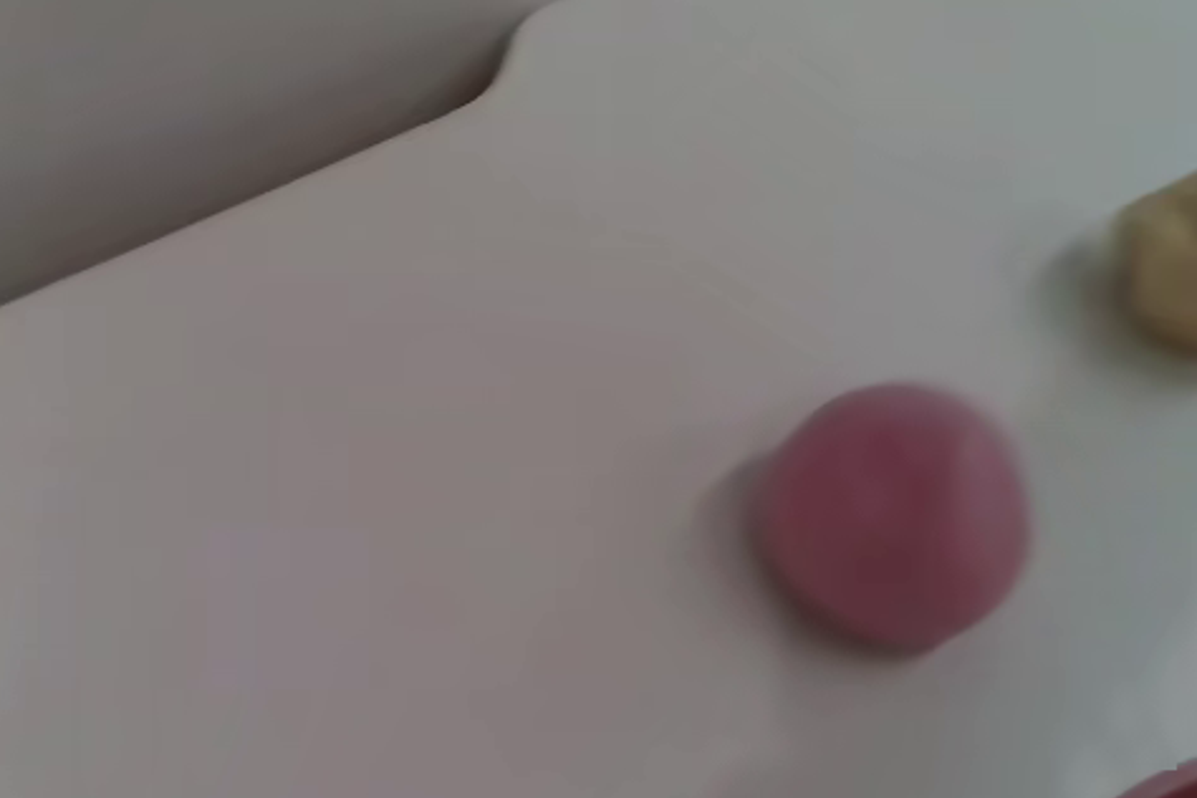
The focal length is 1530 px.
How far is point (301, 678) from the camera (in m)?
0.333
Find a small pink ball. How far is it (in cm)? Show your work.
Position in the image: (890, 516)
Endpoints: (789, 597), (1003, 437)
Apparent size = sqrt((1003 - 789)**2 + (597 - 437)**2) = 267 px
Actual size ~ 6.3 cm
Distance from the camera = focal length * actual size / apparent size = 1530 * 6.3 / 267 = 36.1 cm
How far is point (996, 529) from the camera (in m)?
0.358
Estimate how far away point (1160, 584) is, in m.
0.408
